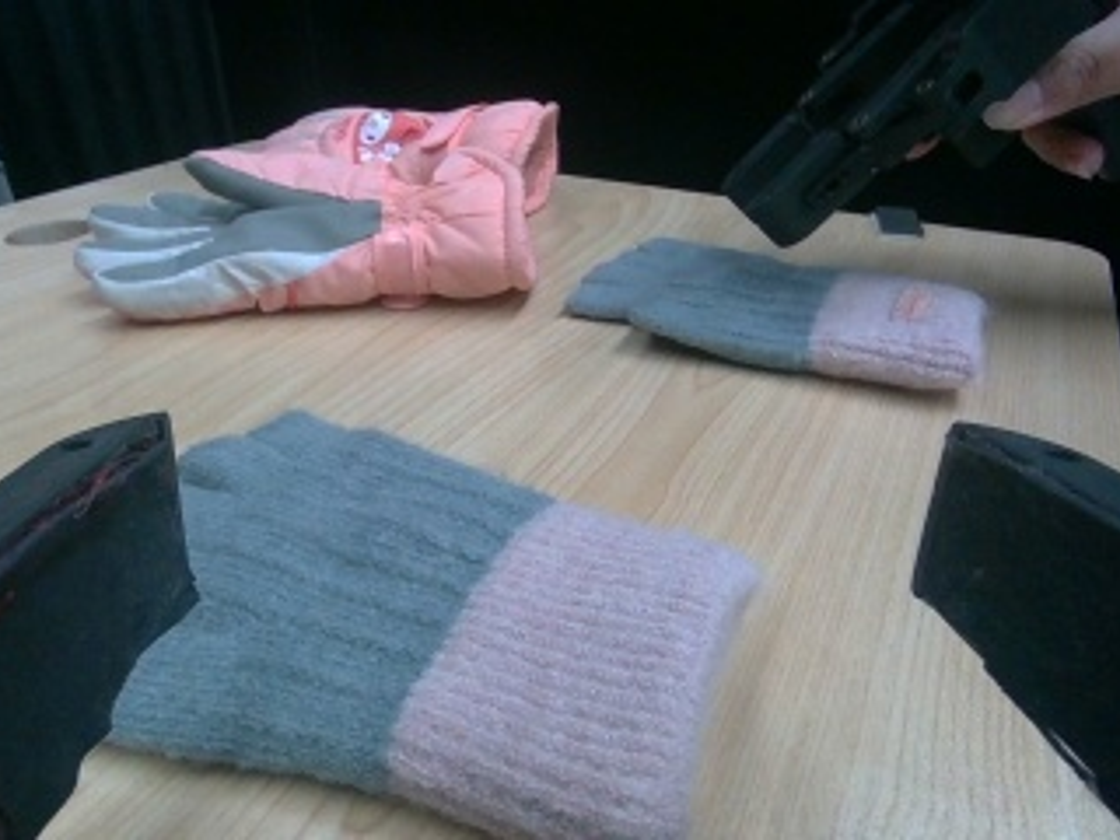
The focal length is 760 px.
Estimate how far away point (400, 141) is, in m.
0.452
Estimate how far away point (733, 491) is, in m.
0.219
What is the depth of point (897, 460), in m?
0.231
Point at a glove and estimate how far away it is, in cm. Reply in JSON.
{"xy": [880, 327], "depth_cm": 27.5}
